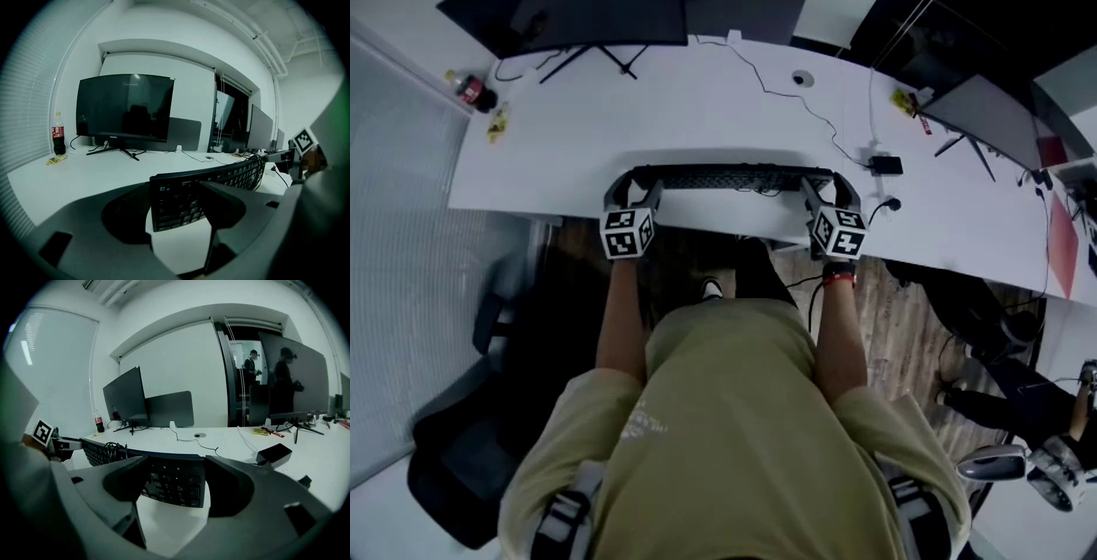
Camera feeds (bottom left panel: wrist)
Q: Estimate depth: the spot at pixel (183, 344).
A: ~24.5 inches
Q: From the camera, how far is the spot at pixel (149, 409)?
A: ~25.9 inches
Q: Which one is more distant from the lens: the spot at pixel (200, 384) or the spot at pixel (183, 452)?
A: the spot at pixel (200, 384)
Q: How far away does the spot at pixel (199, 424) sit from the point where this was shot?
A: ~29.3 inches
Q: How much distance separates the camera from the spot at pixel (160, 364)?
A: ~29.6 inches
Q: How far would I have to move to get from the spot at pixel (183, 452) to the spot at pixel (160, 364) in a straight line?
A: ~32.8 inches
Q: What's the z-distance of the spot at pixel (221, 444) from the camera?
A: ~12.8 inches
